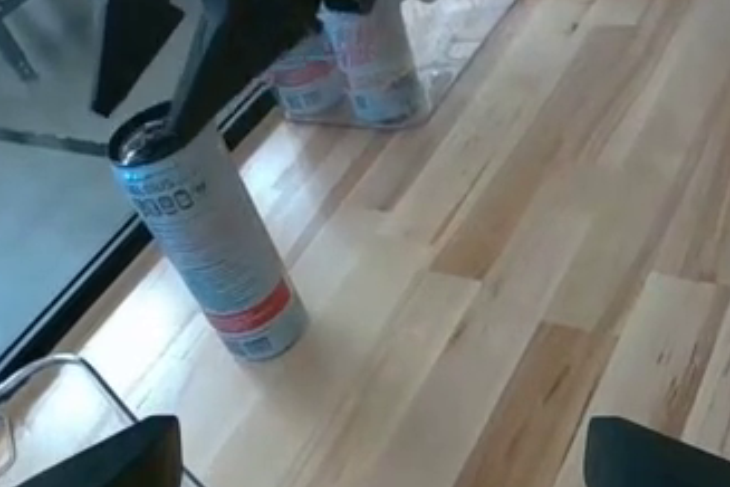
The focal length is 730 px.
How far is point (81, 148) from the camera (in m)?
2.851
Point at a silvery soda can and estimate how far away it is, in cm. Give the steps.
Location: (371, 48)
Edges: (340, 67), (410, 44)
Size in the image = √((410 − 340)² + (67 − 44)²) = 74 px
True size ≈ 5.6 cm
Depth = focal length × true size / size in the image = 730 × 5.6 / 74 = 55.2 cm
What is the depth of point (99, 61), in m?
0.353
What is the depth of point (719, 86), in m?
0.493
